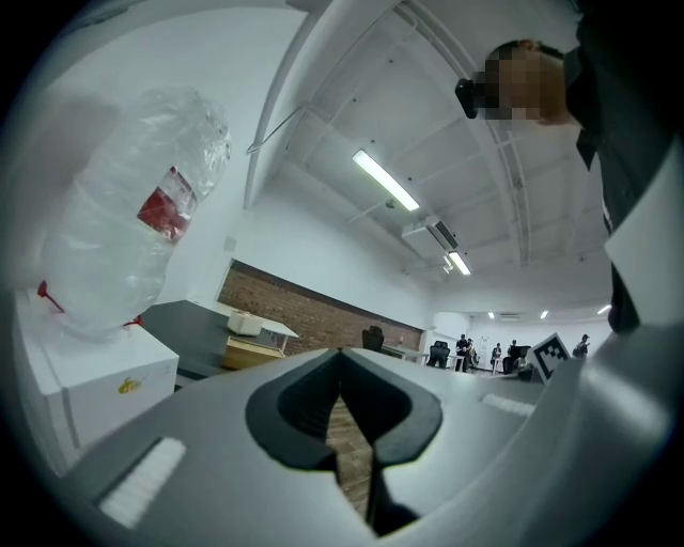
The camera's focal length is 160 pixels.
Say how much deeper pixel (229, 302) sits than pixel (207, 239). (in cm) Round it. 91 cm
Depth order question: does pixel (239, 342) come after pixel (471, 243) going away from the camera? no
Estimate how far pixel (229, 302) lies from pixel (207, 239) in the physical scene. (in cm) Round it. 125 cm
